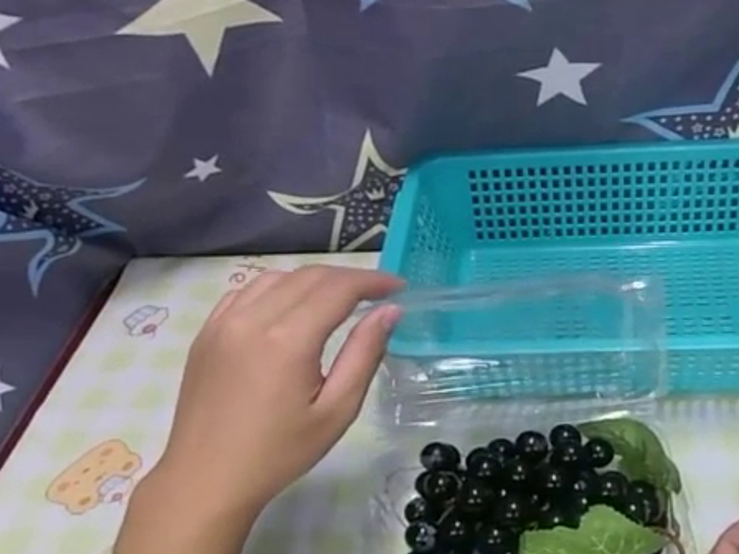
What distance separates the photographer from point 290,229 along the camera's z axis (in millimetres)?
825

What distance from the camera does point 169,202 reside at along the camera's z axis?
30.67 inches

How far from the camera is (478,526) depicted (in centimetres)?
48.7

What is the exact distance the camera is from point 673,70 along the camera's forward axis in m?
0.610

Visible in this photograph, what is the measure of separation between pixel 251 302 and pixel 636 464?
284mm

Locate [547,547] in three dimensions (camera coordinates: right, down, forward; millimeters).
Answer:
(99, 168, 431)

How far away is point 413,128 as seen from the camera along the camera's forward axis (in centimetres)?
67.4

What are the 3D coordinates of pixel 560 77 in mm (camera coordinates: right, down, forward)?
(151, -174, 624)

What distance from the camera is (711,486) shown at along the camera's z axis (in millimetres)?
513

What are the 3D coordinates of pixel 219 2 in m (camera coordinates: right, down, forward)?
(-0.102, -0.215, 0.610)

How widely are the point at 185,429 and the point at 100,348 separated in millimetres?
407

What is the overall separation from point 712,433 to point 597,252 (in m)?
0.240

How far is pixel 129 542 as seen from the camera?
1.280ft

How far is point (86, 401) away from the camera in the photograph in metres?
0.739

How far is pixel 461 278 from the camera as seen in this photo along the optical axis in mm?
753
